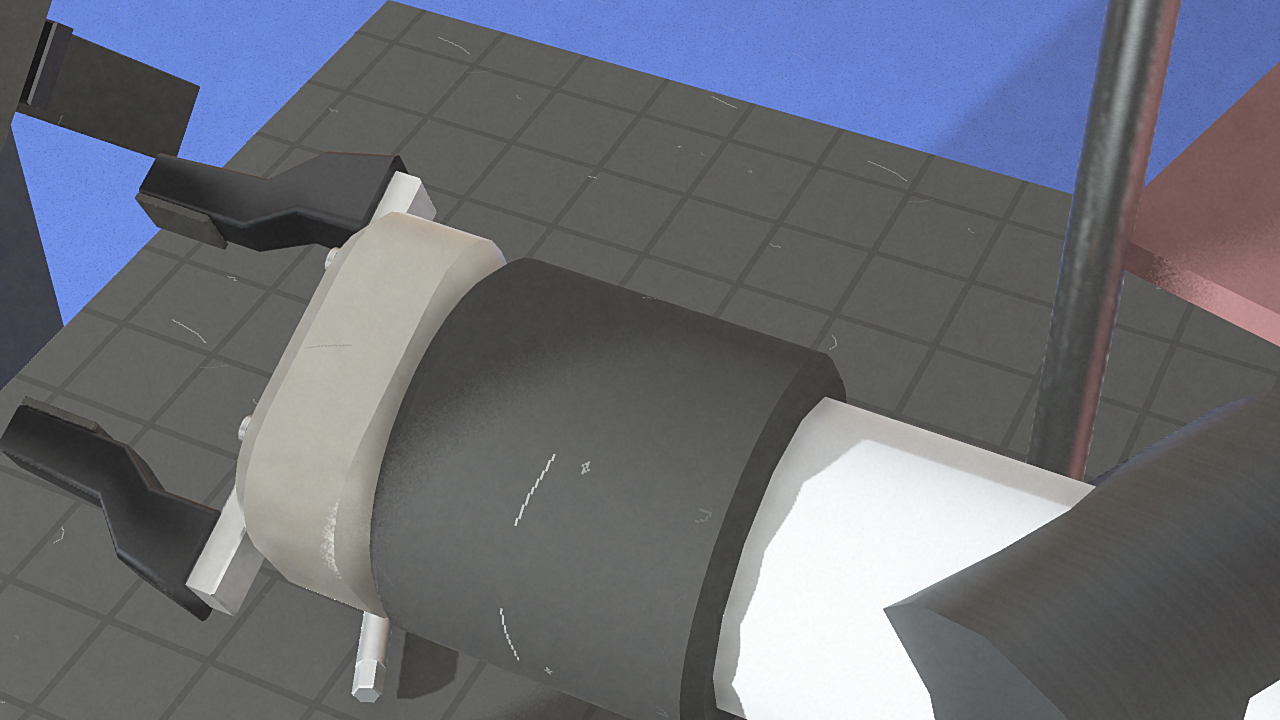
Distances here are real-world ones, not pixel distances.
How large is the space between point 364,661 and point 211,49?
6.128ft

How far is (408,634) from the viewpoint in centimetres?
67.3

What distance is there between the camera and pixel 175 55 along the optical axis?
240.8 cm

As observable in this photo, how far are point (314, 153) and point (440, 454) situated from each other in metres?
0.52

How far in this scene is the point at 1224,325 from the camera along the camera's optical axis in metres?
0.77

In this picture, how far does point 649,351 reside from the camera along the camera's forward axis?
1.149ft

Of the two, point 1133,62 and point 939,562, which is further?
point 1133,62

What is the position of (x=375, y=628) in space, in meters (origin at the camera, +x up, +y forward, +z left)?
(-0.083, 0.656, 0.082)

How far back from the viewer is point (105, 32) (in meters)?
2.44

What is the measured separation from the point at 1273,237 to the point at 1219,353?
365mm

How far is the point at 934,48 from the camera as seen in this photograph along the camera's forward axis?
7.908 feet

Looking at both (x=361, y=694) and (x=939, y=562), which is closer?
(x=939, y=562)

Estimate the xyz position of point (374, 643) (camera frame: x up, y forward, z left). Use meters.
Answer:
(-0.087, 0.652, 0.081)

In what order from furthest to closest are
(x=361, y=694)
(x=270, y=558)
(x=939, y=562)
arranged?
(x=361, y=694) > (x=270, y=558) > (x=939, y=562)

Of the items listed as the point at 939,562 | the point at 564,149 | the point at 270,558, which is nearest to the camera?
the point at 939,562

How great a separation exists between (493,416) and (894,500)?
0.07m

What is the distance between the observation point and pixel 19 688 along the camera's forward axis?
0.66 metres

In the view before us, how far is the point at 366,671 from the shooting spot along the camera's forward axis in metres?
0.65

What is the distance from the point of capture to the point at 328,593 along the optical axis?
383mm

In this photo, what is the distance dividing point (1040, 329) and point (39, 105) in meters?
0.46

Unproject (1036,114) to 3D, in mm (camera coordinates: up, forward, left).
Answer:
(268, 2321, -433)

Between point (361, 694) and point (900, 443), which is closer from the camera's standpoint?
point (900, 443)
